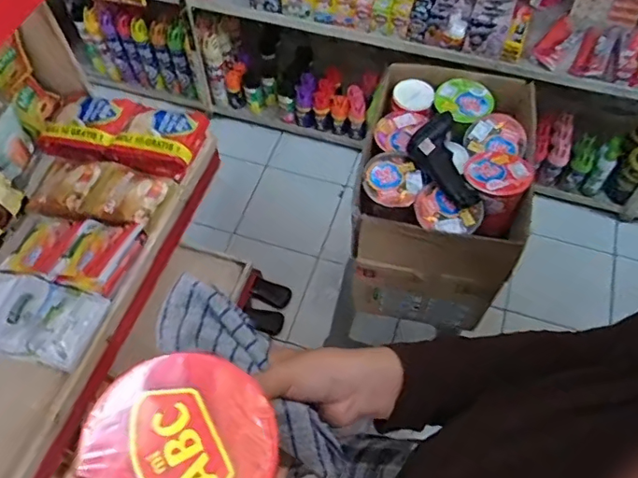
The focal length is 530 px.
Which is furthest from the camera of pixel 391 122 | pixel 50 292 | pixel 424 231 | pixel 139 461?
pixel 391 122

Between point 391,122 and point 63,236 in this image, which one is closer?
point 63,236

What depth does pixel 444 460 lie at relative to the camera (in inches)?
13.84

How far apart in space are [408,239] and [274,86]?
1.277m

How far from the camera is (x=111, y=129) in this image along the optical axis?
2.498 feet

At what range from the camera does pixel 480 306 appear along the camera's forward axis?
3.246 ft

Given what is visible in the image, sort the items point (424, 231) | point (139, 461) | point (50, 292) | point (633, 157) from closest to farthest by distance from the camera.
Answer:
point (139, 461) → point (50, 292) → point (424, 231) → point (633, 157)

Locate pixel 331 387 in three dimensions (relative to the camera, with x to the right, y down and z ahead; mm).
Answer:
(9, 112, 398)

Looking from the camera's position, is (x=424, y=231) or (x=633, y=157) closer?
(x=424, y=231)

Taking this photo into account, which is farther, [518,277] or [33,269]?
[518,277]

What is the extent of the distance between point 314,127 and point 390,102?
0.961 m

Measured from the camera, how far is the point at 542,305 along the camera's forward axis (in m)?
1.635

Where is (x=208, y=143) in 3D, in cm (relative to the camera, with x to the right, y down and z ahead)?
(-16.5, -14.4, 79.4)

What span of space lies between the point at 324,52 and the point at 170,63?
594mm

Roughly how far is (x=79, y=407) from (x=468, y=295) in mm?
654

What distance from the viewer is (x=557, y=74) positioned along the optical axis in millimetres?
1427

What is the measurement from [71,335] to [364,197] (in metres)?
0.485

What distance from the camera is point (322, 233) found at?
1.770 metres

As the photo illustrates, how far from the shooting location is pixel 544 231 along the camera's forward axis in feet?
5.774

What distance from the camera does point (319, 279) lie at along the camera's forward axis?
168.3 cm

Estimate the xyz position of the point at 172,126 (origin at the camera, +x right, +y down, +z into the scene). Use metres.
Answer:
(-0.205, -0.158, 0.742)

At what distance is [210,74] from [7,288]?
1418 millimetres

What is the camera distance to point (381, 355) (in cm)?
41.8
